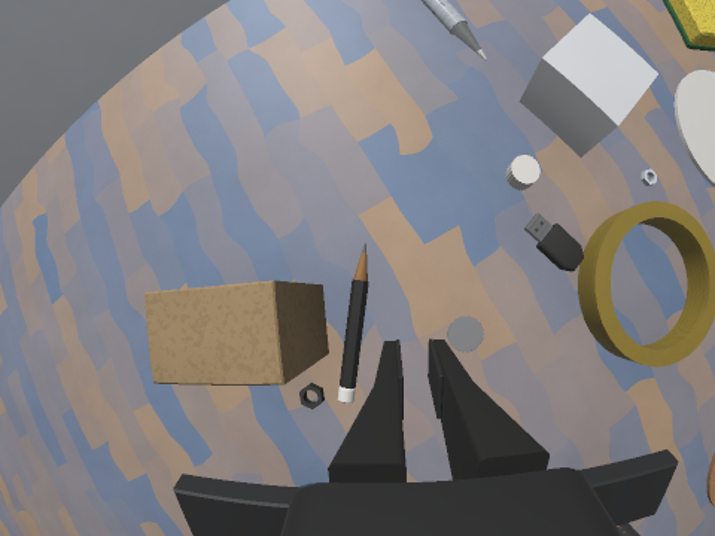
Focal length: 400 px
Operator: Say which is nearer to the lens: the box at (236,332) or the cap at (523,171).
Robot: The box.
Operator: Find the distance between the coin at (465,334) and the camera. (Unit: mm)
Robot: Around 211 mm.
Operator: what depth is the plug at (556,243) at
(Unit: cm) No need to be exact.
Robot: Around 20 cm.
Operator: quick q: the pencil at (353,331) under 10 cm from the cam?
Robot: No.
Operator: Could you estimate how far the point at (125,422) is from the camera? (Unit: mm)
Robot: Around 242 mm.
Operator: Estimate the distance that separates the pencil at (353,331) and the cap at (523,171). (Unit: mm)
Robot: Around 128 mm.
